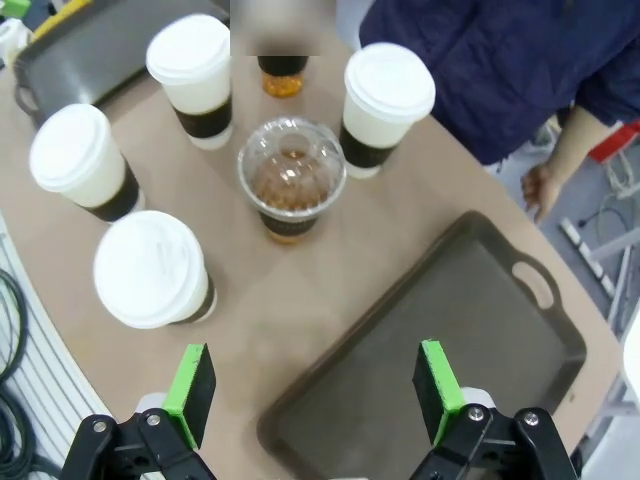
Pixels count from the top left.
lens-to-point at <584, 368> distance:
43.8cm
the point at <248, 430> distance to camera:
37.1cm
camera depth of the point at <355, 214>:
45.1cm
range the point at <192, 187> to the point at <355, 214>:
20.9cm
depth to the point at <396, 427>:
38.8cm
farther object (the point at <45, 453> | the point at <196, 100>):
The point at <45, 453>
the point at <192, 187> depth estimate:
43.6cm
